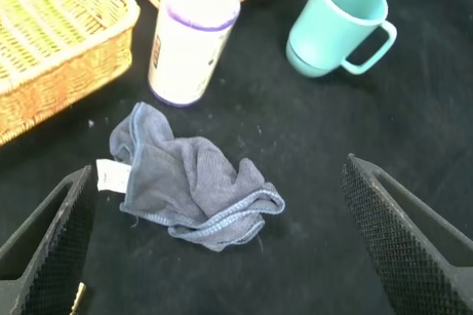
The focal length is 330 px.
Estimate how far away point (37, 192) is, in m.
0.29
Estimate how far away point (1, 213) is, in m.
0.27
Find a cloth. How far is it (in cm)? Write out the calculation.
Position in the image: (194, 185)
Edge pixels: (110, 144), (262, 227)
Apparent size = √((262 − 110)² + (227 − 144)²) = 173 px
Physical size ≈ 15.5 cm
Depth = focal length × physical size ÷ apparent size = 330 × 15.5 ÷ 173 = 29.6 cm
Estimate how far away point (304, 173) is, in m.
0.36
